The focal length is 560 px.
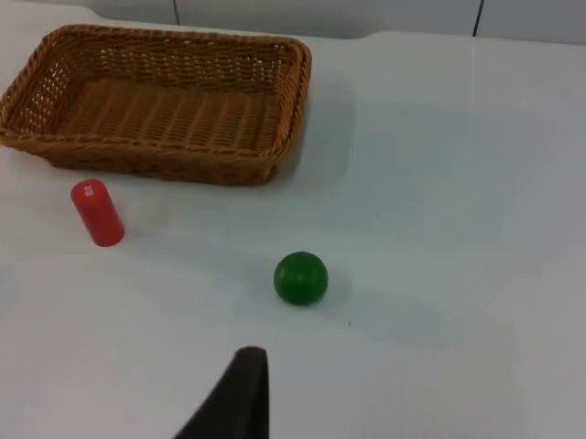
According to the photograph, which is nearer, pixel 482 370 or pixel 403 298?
pixel 482 370

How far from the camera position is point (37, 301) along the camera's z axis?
18.58 inches

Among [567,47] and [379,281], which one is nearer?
[379,281]

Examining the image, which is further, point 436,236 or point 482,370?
point 436,236

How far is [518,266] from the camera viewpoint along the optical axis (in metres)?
0.48

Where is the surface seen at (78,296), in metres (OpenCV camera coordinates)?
(-0.180, 0.052, 0.474)

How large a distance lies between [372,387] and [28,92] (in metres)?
0.46

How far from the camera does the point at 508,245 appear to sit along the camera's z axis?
1.626 ft

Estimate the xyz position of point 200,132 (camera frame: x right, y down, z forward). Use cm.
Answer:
(-9.8, -11.0, 59.3)

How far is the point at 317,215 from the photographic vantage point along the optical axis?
0.53 m

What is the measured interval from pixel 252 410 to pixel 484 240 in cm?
45.1

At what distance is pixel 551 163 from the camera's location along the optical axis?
1.841 ft

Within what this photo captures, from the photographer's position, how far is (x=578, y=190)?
1.757 ft

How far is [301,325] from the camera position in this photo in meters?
0.45

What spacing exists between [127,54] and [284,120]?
0.23 m

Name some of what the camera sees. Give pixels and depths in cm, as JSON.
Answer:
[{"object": "ball", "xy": [301, 277], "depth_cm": 43.6}, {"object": "basket", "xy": [166, 104], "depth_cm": 62.6}]

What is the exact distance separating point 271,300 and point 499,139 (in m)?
0.30

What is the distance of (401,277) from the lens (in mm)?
477
